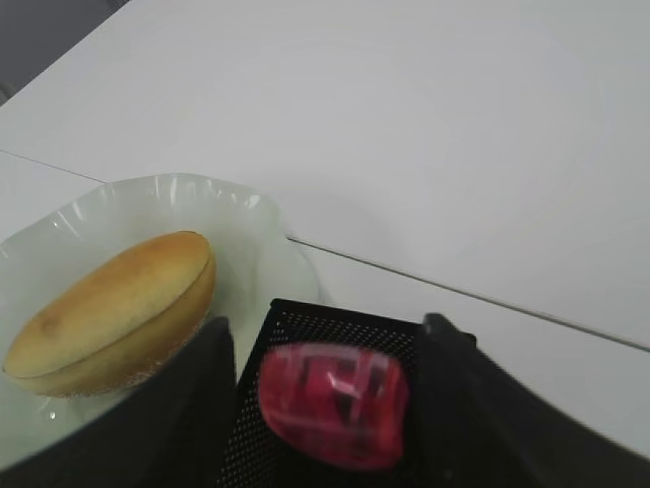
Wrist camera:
How far is the spot at (364, 72) from where the picture was taken? Use a full sentence. Measured from the camera, the spot at (364, 72) is 450 mm away.
Say the depth of the spot at (109, 402). Use a full sentence. The camera is separated from the spot at (109, 402) by 294 mm.
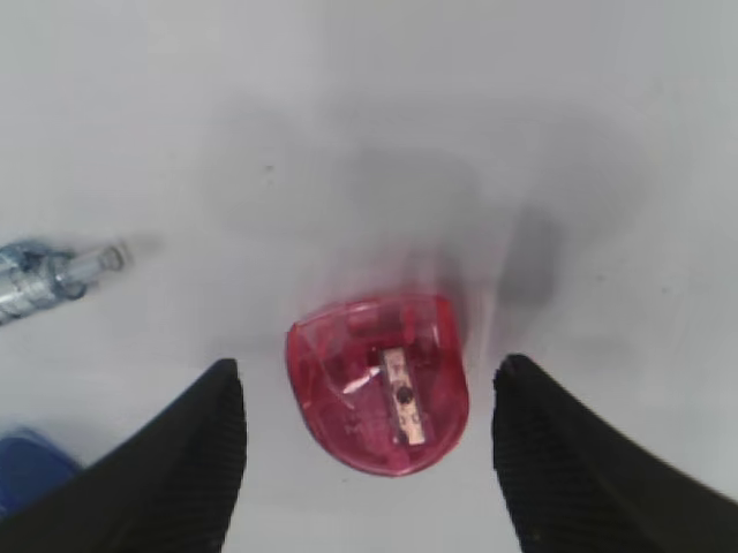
How far is the spot at (543, 92) from where the picture was taken? Use a full sentence. Measured from the camera, the spot at (543, 92) is 105 mm away.
Say the depth of the spot at (35, 196). Use a full sentence. The camera is separated from the spot at (35, 196) by 117 mm.
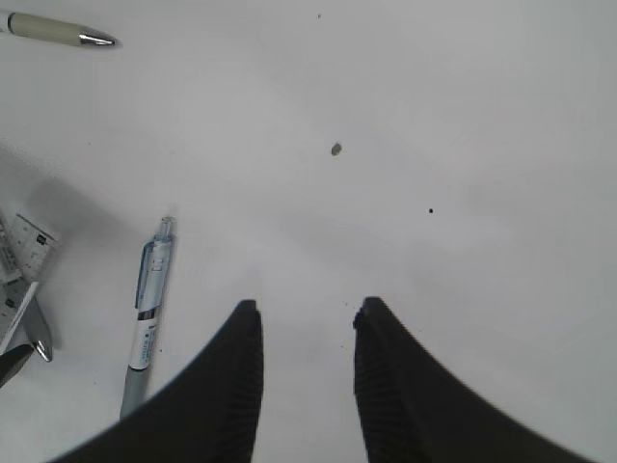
How far is the spot at (418, 19) from where the picture was taken? Use a full sentence. Measured from the camera, the spot at (418, 19) is 247 mm away.
Say the depth of the spot at (535, 231). Use a full sentence. The camera is separated from the spot at (535, 231) by 264 mm.
